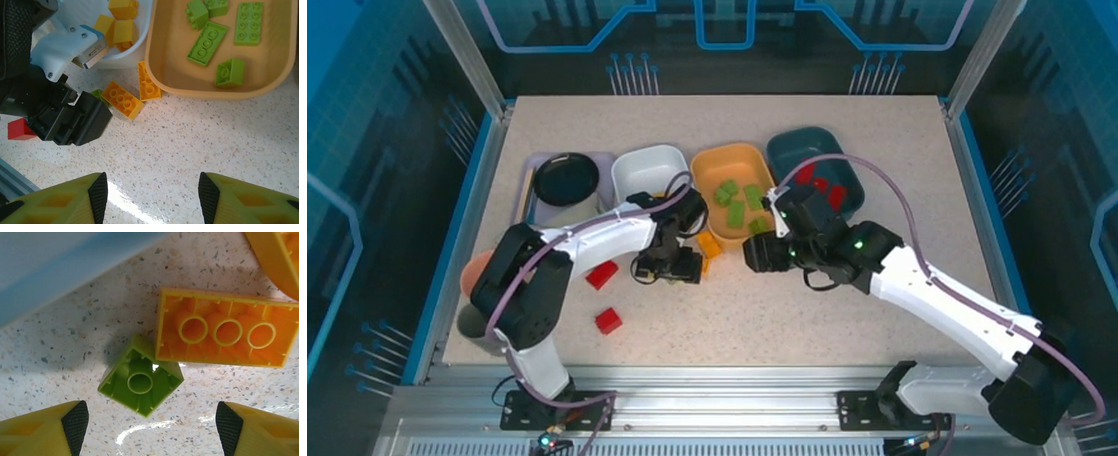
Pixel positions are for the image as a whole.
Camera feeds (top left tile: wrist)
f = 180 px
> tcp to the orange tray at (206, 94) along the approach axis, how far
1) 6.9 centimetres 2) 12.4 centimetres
2)
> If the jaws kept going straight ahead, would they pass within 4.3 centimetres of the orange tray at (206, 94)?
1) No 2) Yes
1)
